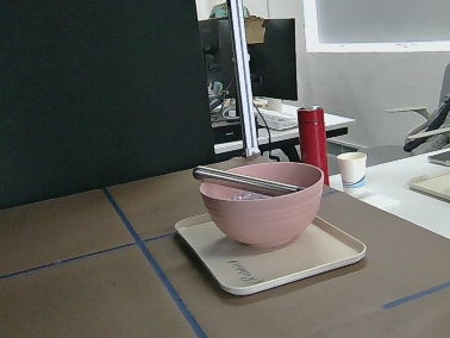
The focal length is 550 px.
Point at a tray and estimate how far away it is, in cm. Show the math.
Position in the image: (244, 269)
Endpoints: (196, 254), (363, 257)
Span in the image = √((363 − 196)² + (257 − 254)²) = 167 px
Physical span ≈ 25.3 cm
Distance = focal length × physical span ÷ span in the image = 550 × 25.3 ÷ 167 = 83.3 cm
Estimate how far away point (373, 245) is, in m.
0.81
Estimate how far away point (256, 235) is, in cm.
80.6
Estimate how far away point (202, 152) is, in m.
1.43
